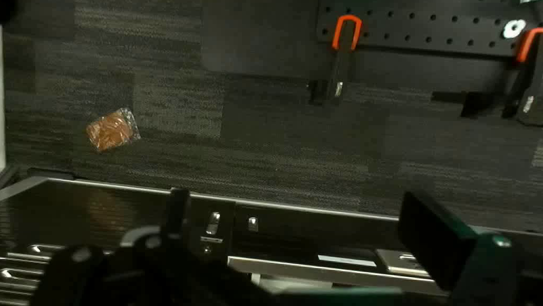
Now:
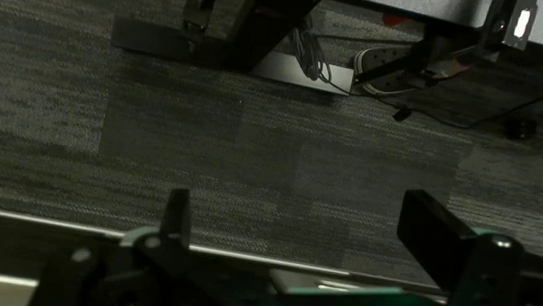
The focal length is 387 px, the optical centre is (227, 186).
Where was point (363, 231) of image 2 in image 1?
[453, 183]
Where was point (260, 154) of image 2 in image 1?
[352, 125]
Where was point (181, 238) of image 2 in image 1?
on the gripper
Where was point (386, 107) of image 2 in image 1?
hidden
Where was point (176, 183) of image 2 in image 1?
[282, 156]
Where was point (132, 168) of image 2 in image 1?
[244, 150]
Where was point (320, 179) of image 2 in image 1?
[409, 142]
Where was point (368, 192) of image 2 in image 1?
[457, 148]
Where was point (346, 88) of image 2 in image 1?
hidden
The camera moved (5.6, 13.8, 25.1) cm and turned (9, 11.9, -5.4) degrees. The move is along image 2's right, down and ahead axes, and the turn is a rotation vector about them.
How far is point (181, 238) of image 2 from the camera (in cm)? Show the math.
Same point in image 1: it moves with the camera, so can't triangulate
Estimated depth ≈ 12.6 cm
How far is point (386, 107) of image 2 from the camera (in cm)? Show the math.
Same point in image 1: hidden, so can't triangulate
Estimated depth ≈ 123.9 cm
